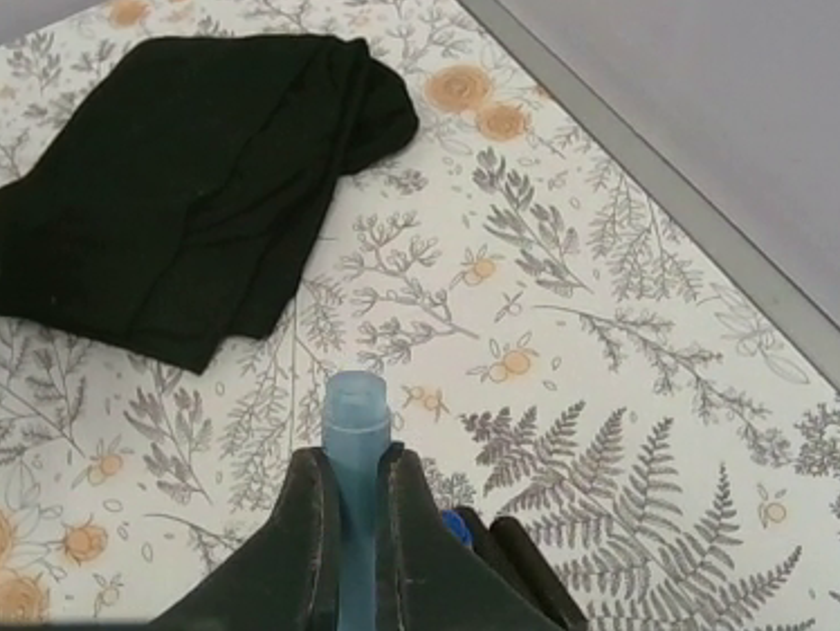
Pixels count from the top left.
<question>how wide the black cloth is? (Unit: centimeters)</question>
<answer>Approximately 22.6 centimetres.</answer>
